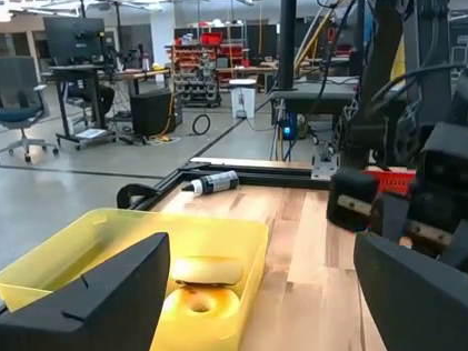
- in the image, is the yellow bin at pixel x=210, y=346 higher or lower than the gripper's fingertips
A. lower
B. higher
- A
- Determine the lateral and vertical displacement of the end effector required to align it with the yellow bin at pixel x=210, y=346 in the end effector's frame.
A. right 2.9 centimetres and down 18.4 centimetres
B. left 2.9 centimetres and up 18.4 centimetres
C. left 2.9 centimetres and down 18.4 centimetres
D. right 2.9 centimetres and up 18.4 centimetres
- C
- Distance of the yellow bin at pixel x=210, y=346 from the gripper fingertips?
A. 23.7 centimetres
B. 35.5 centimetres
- A
